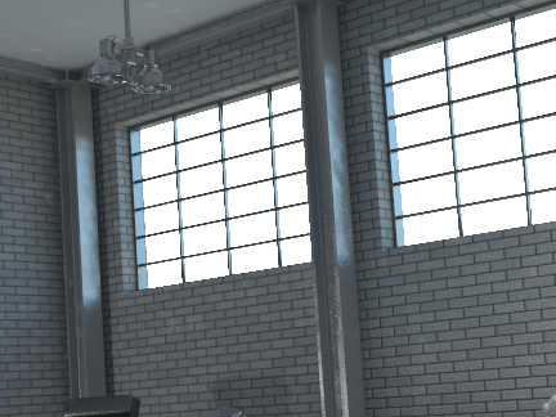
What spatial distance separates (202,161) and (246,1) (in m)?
1.56

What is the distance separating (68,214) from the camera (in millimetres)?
10202

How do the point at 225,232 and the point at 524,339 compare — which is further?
the point at 225,232

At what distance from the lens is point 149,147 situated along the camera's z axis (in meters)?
10.2

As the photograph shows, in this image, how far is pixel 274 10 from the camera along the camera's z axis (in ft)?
28.7

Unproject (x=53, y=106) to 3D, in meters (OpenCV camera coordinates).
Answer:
(-2.00, -0.91, 10.42)

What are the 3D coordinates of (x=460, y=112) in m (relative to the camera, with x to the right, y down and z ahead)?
(1.29, -0.68, 8.10)

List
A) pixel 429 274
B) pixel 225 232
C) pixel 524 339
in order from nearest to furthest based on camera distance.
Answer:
pixel 524 339
pixel 429 274
pixel 225 232

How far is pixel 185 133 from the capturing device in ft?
32.6

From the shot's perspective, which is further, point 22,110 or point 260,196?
point 22,110

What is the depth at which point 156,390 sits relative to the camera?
379 inches

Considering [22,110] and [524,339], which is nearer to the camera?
[524,339]

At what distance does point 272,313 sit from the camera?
8853 mm

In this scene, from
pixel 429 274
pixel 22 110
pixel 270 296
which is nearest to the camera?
pixel 429 274

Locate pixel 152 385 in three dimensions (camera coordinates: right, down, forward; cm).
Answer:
(-106, 150, 968)

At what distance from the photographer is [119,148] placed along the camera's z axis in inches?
404

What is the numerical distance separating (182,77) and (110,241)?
160 cm

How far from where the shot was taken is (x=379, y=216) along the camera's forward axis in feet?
27.1

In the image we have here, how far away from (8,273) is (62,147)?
4.13ft

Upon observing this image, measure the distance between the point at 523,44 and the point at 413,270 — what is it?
68.0 inches

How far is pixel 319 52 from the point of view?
27.4 ft

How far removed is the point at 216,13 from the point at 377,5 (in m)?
1.35

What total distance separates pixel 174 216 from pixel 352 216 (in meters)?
2.11
